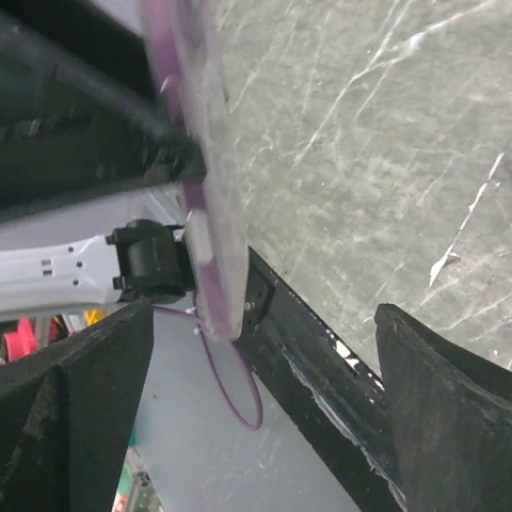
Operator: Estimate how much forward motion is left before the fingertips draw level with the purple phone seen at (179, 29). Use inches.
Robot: 1.8
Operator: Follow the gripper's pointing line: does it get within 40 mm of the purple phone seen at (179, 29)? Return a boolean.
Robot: False
